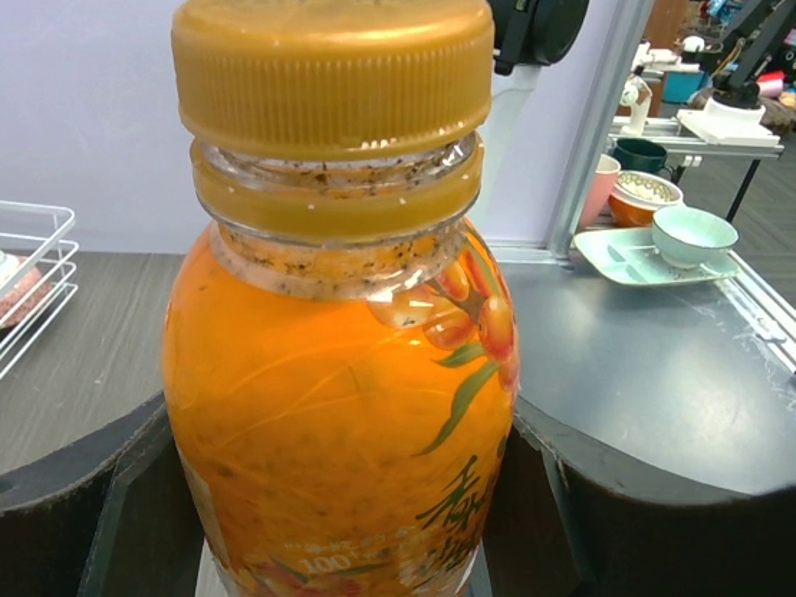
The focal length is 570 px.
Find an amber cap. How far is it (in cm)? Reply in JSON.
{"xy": [303, 68], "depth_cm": 5.4}
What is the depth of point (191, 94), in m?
0.06
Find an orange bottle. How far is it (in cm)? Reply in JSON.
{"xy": [342, 353], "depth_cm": 7.2}
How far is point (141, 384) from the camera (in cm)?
58.6
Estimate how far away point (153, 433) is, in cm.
10.0
